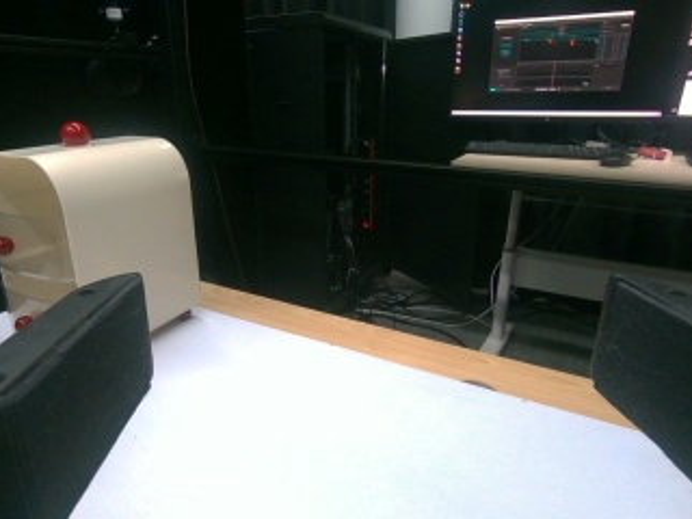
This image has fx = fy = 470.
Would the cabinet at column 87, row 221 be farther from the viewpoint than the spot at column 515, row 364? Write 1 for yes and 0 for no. 0
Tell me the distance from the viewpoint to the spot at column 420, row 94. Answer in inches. 83.3
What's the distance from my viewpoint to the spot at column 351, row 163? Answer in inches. 51.4
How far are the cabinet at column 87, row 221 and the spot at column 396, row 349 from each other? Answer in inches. 13.7
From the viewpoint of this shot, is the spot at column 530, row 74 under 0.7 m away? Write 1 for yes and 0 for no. 0
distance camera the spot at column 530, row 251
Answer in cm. 175.3
